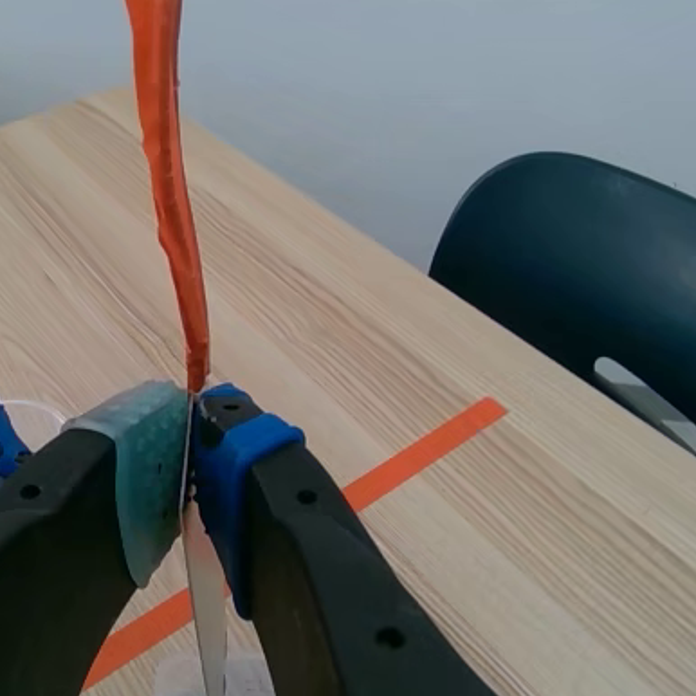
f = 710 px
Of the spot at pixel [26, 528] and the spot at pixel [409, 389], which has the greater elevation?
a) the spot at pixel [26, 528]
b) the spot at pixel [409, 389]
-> a
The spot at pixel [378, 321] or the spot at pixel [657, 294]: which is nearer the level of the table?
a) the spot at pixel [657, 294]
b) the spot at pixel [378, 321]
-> b
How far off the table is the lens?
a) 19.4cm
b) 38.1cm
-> b
